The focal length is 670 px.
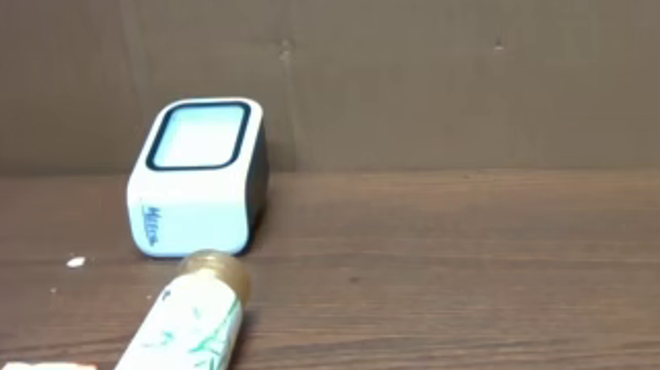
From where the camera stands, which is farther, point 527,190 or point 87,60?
point 87,60

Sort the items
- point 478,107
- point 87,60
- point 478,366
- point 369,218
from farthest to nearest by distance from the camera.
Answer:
1. point 87,60
2. point 478,107
3. point 369,218
4. point 478,366

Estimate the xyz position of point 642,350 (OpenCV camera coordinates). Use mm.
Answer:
(183, 97, 369)

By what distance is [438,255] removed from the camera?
0.492m

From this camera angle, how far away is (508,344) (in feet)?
1.278

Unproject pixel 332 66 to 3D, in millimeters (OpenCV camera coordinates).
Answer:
(4, -108, 621)

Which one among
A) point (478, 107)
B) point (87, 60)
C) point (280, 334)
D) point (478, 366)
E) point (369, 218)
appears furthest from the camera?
point (87, 60)

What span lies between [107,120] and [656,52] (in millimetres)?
525

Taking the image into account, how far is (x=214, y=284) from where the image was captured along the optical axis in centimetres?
41.3

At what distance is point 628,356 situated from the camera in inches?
14.38

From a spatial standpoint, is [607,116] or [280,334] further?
[607,116]

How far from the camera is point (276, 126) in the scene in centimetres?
65.9

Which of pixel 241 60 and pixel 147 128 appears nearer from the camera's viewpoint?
pixel 241 60

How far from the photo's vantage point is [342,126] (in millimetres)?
644

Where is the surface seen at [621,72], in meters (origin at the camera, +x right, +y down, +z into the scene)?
(0.259, -0.100, 0.564)

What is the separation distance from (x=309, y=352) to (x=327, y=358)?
0.014m

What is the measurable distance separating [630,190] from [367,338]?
29.2 cm

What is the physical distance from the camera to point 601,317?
1.320ft

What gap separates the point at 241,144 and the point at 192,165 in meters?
0.041

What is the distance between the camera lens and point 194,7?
2.054ft

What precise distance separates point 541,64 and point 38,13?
0.467m

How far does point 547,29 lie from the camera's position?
0.564 metres

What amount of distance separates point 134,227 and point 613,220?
14.69 inches
